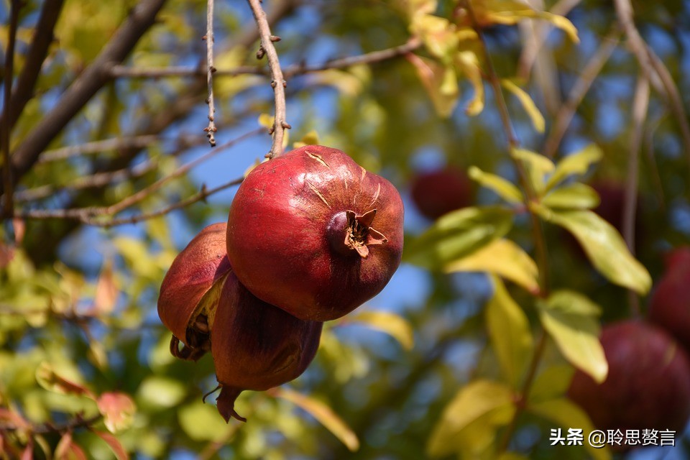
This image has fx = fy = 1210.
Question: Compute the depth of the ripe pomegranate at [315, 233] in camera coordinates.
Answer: 58.8 centimeters.

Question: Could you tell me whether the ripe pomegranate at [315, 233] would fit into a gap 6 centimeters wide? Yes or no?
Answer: No.

